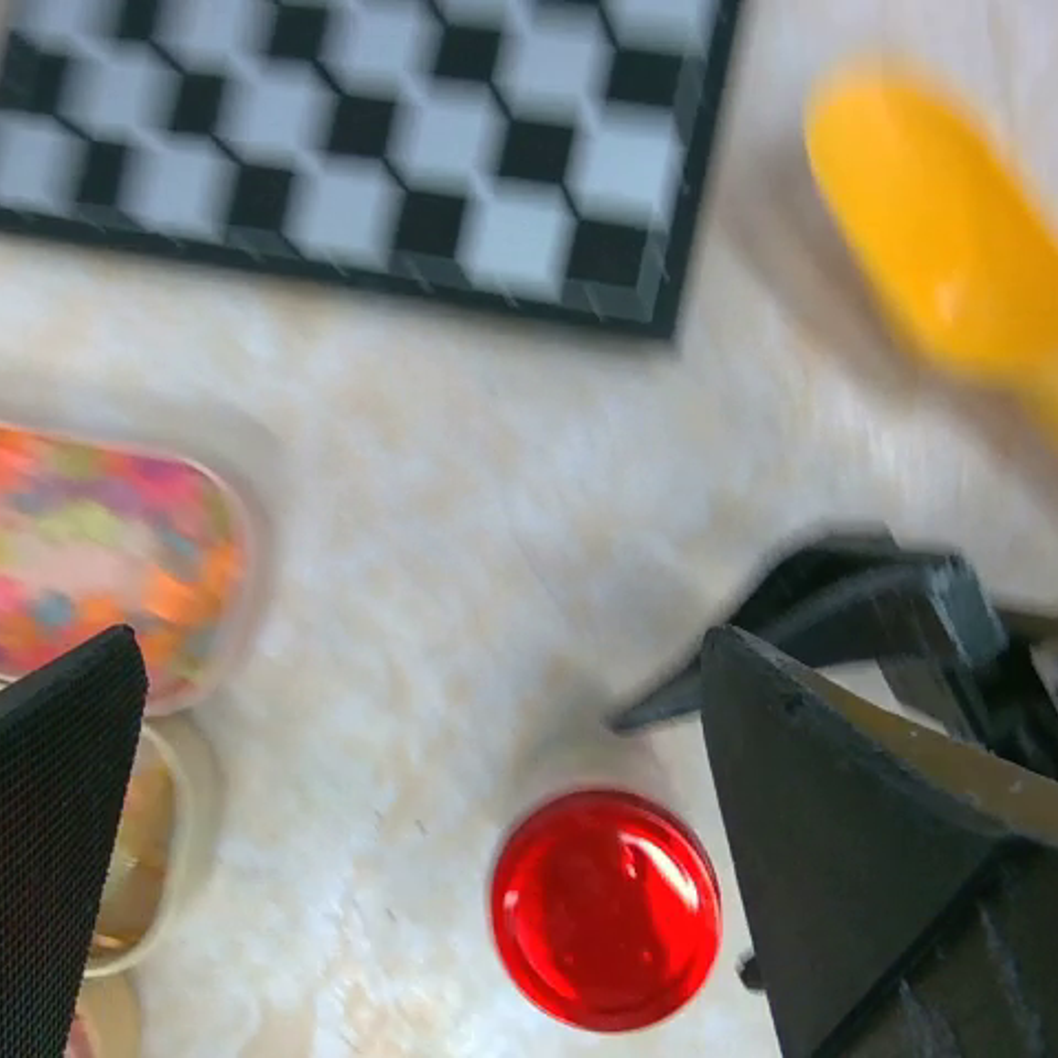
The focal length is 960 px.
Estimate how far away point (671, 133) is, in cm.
36.5
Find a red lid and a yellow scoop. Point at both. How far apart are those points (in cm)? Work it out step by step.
Red lid: at (602, 887), depth ≈ 25.7 cm
Yellow scoop: at (966, 263), depth ≈ 33.2 cm
Offset across the image ≈ 23.7 cm
Depth offset = 33.2 - 25.7 = 7.5 cm
Distance = √(offset across the image² + depth offset²) = √(23.7² + 7.5²) = 24.9 cm
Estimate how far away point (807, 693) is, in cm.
11.4
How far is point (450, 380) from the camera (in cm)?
39.5
